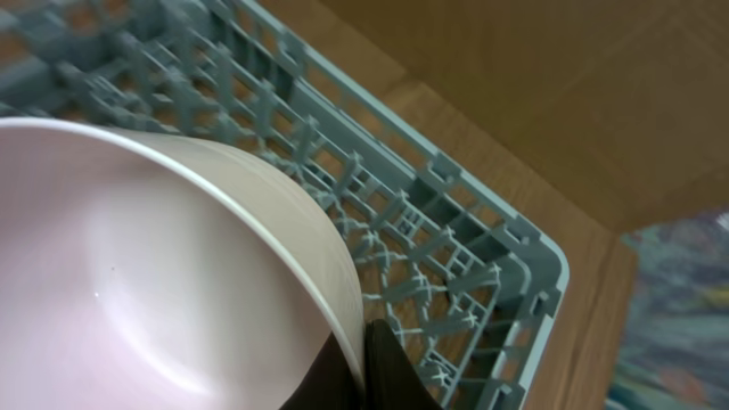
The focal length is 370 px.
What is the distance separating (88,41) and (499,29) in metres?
0.41

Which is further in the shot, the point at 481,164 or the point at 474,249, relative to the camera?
the point at 481,164

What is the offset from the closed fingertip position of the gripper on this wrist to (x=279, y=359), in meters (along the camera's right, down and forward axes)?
(-0.029, 0.020, 0.036)

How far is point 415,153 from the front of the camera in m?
0.38

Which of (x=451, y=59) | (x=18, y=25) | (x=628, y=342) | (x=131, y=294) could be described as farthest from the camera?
(x=628, y=342)

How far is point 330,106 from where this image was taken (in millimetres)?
377

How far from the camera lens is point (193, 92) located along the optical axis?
1.128 feet

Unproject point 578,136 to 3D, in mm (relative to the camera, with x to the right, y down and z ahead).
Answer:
(262, -81, 444)

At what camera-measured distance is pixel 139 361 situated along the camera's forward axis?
12.9 cm

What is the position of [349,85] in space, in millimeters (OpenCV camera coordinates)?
(-11, -110, 345)

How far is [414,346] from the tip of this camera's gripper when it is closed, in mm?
279

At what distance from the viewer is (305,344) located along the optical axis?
0.416 feet

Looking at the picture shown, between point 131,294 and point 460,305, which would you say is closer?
point 131,294

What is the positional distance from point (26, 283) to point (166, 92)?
31.1cm

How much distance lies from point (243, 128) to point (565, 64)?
1.162 ft

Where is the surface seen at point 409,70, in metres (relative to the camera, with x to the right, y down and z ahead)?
(0.068, -0.188, 0.519)

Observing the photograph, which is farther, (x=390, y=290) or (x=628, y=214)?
(x=628, y=214)

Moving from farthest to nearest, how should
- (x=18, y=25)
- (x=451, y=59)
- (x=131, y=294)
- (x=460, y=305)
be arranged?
(x=451, y=59), (x=460, y=305), (x=18, y=25), (x=131, y=294)

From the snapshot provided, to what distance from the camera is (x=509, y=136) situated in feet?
1.63

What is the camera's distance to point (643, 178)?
0.43 meters

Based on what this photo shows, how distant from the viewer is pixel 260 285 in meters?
0.13

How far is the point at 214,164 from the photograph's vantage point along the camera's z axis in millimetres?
81

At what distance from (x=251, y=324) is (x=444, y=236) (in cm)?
22.5

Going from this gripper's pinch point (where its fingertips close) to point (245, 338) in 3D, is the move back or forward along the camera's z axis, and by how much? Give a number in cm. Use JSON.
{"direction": "forward", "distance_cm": 3.8}

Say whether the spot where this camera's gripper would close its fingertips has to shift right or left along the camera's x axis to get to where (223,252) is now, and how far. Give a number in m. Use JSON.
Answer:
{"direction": "left", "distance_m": 0.048}

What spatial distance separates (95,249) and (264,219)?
8.4 cm

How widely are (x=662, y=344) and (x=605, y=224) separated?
27.0 centimetres
